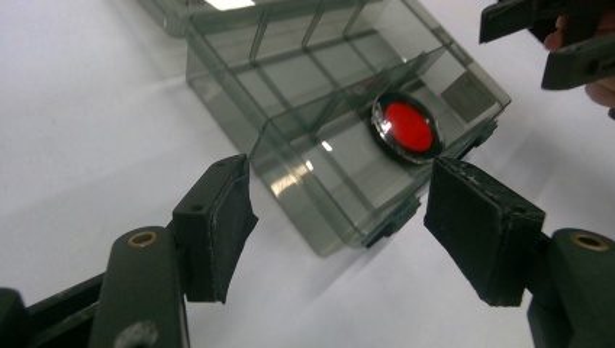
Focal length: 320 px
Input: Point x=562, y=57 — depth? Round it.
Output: The range from the camera to point x=562, y=57 is 6 inches.
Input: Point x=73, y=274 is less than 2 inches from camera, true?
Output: No.
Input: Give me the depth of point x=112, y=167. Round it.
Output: The camera sees point x=112, y=167 at a depth of 6 inches.
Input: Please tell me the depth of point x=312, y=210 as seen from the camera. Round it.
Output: The distance from the camera to point x=312, y=210 is 6 inches.
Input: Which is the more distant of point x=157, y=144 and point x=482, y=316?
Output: Seen from the camera, of point x=157, y=144 and point x=482, y=316 the further one is point x=482, y=316.
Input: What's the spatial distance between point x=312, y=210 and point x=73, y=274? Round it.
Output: Measured in 3D, the distance from point x=312, y=210 to point x=73, y=274 is 4 inches.
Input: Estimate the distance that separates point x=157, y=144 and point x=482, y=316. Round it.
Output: Measured point to point, point x=157, y=144 and point x=482, y=316 are 8 inches apart.
